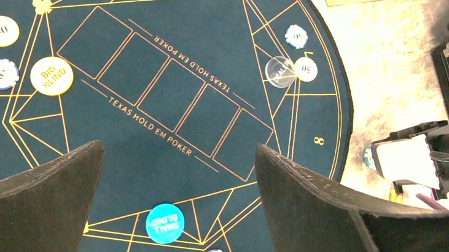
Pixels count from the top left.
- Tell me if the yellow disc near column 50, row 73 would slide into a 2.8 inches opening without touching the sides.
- yes
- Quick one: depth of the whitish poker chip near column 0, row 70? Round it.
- About 13 inches from the camera.
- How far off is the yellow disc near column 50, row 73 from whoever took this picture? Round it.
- 13 inches from the camera.
